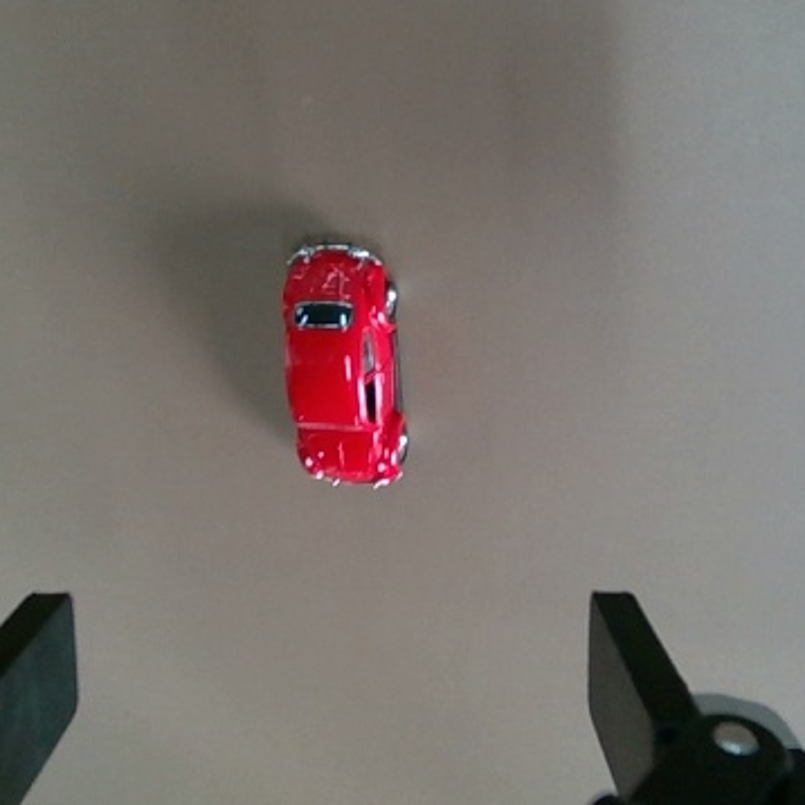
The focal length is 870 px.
Looking at the picture, what's the actual width of the glossy red beetle toy?
I'd put it at 4.7 cm.
What is the longest measurement of the glossy red beetle toy?
Approximately 10.6 cm.
From this vantage point, how far off is the glossy red beetle toy?
It's 35.1 cm away.
